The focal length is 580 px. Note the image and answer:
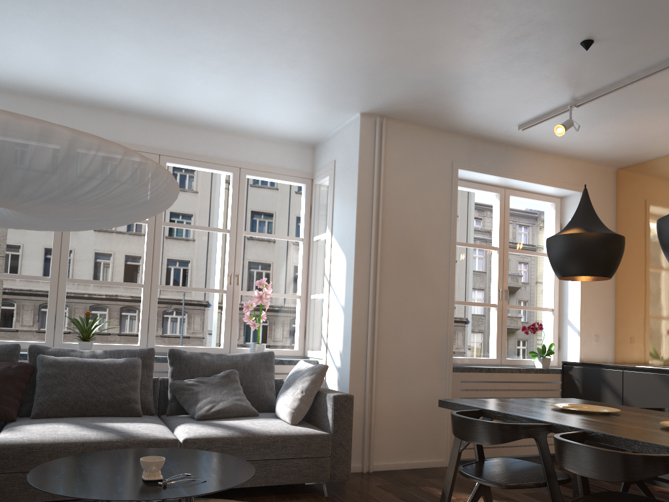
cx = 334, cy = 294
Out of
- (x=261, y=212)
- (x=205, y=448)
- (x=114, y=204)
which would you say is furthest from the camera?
(x=261, y=212)

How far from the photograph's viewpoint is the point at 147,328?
474 cm

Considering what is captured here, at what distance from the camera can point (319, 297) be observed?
506 cm

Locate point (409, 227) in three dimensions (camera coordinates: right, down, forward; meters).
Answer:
(0.61, -0.54, 4.70)

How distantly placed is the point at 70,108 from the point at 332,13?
8.24 feet

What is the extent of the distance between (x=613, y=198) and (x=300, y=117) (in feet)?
10.5

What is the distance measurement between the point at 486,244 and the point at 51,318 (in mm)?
57256

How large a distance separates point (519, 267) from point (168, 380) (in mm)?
58134

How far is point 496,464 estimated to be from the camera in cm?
300

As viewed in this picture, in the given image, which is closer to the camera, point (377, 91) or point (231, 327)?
point (377, 91)

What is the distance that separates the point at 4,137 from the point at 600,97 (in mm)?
3745

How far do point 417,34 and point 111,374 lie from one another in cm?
288

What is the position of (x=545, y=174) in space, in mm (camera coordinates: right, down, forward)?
(1945, -1110, 5334)

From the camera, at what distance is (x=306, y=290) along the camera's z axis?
5317 mm

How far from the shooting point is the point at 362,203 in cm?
453

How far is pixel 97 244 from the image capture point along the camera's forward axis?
184 feet

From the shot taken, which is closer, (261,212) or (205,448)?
(205,448)

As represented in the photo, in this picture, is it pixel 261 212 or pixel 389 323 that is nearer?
pixel 389 323

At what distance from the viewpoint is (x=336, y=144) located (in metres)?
4.97

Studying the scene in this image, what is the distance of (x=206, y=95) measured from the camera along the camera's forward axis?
14.2 feet

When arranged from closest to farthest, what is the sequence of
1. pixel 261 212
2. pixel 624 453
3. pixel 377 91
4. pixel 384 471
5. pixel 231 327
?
pixel 624 453 < pixel 377 91 < pixel 384 471 < pixel 231 327 < pixel 261 212

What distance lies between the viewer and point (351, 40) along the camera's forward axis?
3.44m

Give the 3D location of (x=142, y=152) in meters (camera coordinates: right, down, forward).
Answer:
(-1.59, -1.17, 4.78)
